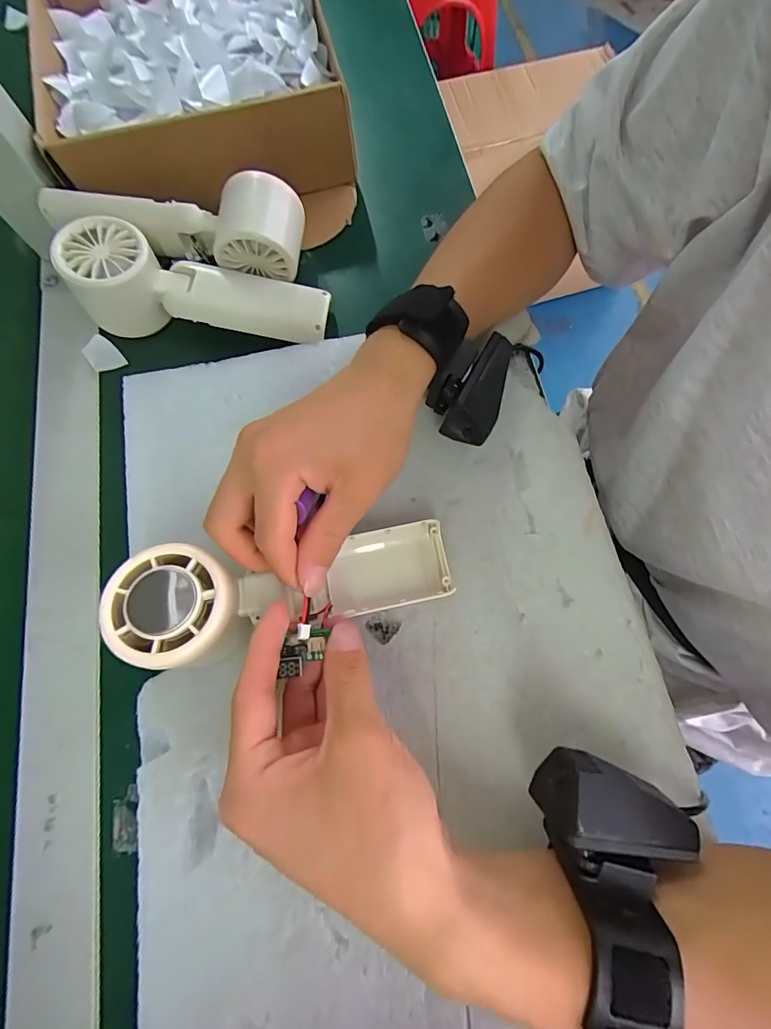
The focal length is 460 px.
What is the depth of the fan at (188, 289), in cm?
31.8
